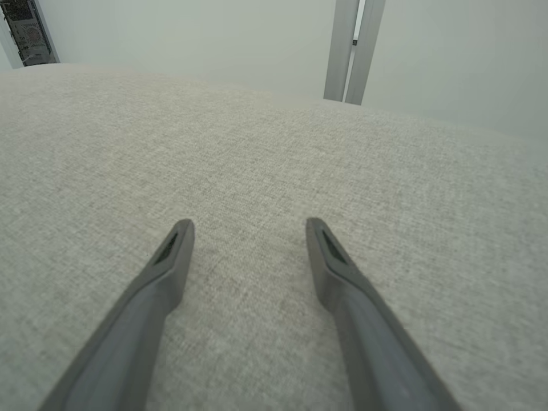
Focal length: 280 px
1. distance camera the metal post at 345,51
Roughly 52.5 cm.
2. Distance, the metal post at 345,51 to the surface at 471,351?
Roughly 54.7 cm.
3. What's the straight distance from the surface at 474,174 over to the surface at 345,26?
Roughly 45.0 cm.
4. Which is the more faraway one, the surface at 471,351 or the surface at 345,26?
The surface at 345,26.
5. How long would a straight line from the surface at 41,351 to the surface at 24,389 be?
Roughly 1.1 cm.
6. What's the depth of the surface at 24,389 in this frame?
Roughly 6.9 cm.
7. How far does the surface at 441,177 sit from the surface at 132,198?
Roughly 15.8 cm.
